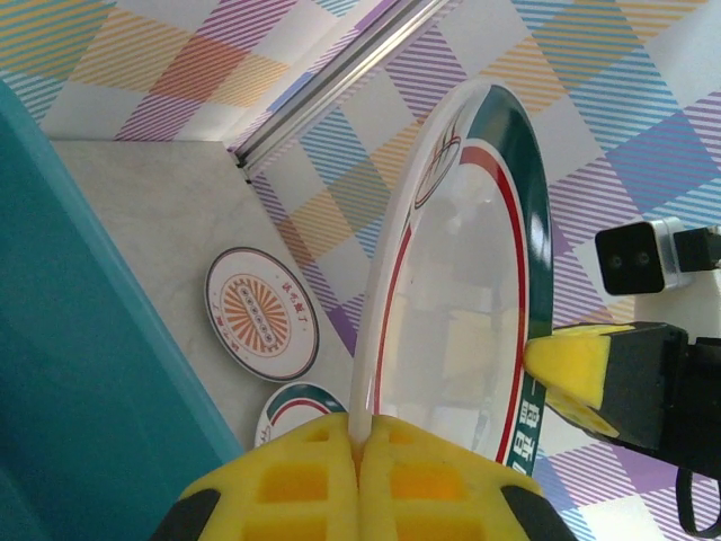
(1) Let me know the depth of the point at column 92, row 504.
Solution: 27.1 centimetres
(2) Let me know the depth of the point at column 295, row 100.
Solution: 66.6 centimetres
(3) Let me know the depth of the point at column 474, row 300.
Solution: 18.5 centimetres
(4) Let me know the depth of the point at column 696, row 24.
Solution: 48.0 centimetres
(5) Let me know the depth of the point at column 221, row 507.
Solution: 5.8 centimetres
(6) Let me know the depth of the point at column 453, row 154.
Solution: 14.0 centimetres
